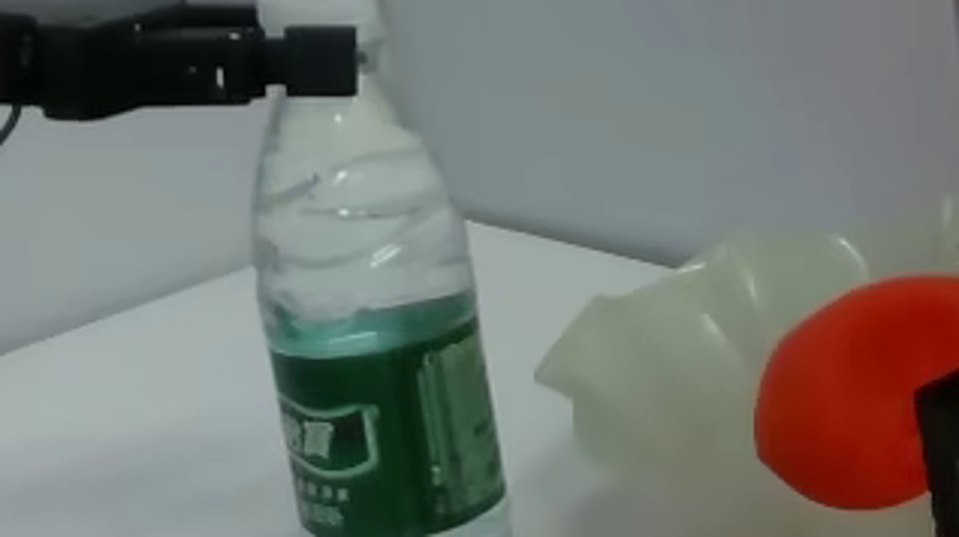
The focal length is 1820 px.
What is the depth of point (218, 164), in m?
0.952
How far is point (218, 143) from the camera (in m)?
0.950
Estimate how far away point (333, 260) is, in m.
0.493
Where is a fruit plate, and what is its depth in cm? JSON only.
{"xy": [658, 366], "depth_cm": 59.1}
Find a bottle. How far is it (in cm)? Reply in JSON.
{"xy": [363, 260], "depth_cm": 48.8}
